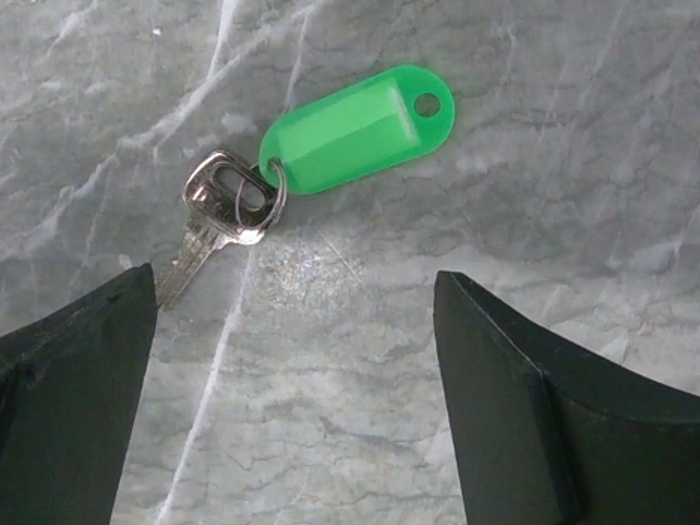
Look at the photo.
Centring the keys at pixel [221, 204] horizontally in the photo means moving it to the right.
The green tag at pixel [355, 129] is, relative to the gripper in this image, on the right.
